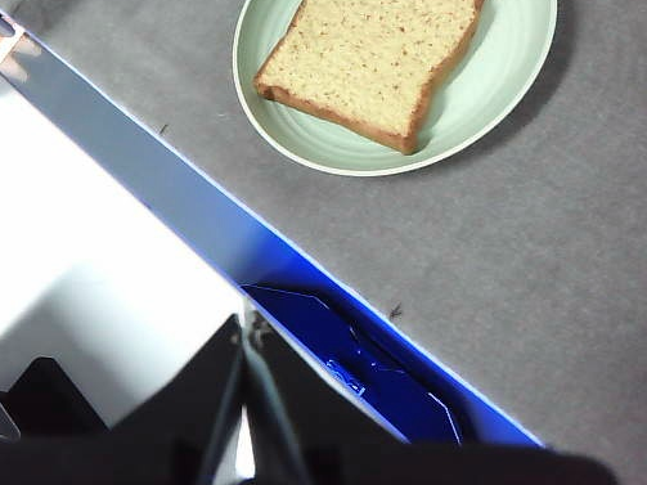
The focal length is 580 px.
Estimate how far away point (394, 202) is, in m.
0.351
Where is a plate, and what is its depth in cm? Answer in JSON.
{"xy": [526, 55], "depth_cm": 33.0}
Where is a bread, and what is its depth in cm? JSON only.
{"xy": [378, 31], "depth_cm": 36.0}
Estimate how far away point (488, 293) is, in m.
0.318
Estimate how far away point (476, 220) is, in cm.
32.9
